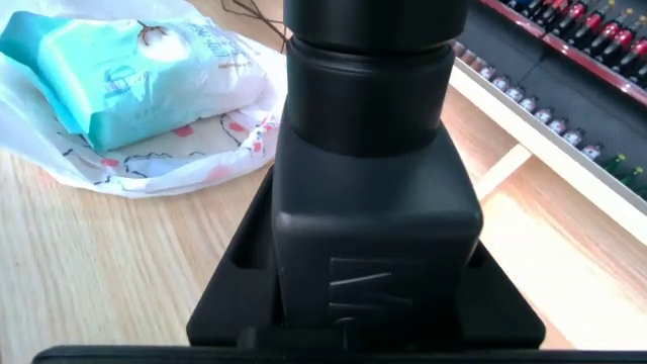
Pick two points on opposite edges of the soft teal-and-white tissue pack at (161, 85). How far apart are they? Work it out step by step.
Physical size ≈ 21.6 cm
Edge pixels: (31, 80), (261, 89)
Apparent size = √((261 − 31)² + (89 − 80)²) = 230 px
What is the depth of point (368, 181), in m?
0.064
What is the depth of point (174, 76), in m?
0.286
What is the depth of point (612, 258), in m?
0.399
